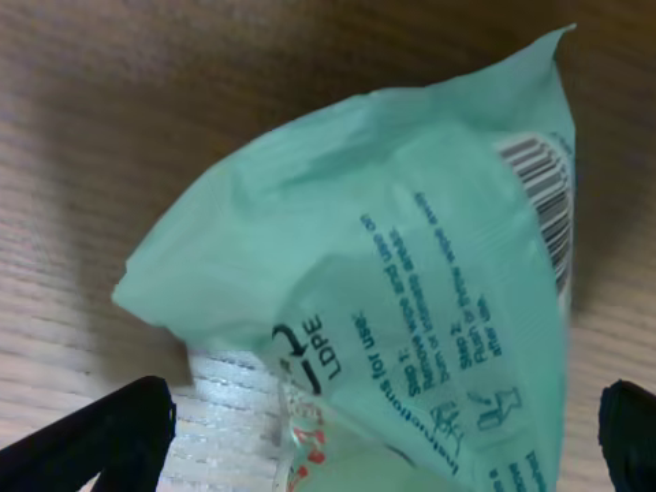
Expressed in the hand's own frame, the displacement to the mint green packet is 0 cm to the left, 5 cm up and 2 cm back.
